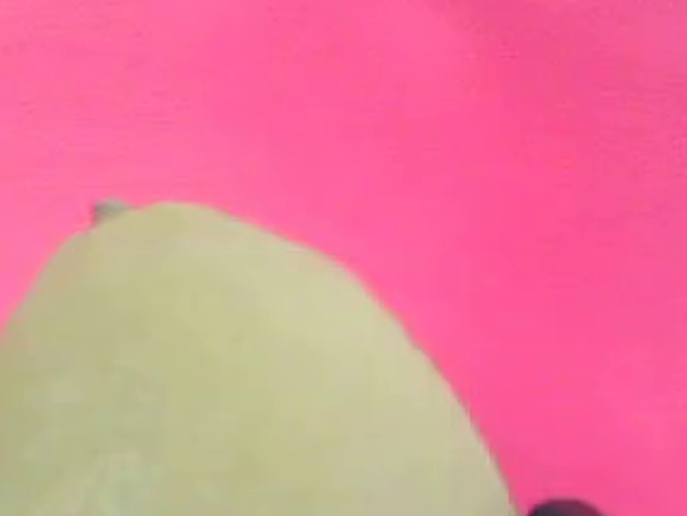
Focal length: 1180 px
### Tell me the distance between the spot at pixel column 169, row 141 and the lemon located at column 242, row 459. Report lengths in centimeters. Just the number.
17.9

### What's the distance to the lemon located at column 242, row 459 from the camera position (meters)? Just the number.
0.106

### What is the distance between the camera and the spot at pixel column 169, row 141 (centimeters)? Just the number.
27.6

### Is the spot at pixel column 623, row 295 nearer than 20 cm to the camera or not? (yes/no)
No.

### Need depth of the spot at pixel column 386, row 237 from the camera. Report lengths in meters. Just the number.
0.294

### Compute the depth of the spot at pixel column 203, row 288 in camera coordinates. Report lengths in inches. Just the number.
4.5

